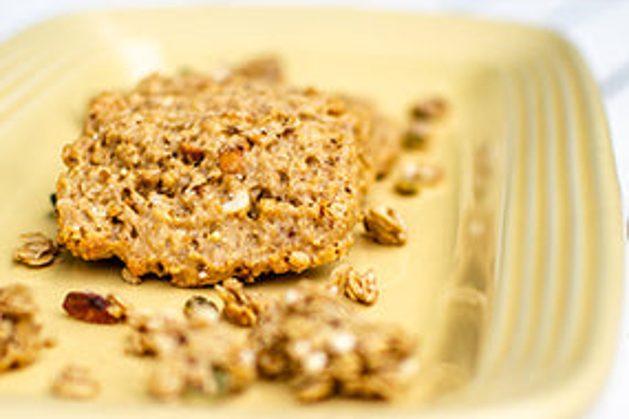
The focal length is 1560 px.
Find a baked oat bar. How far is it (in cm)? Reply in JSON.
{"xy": [217, 175], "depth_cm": 41.3}
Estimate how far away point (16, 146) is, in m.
0.460
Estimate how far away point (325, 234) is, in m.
0.407
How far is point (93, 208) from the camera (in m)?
0.413
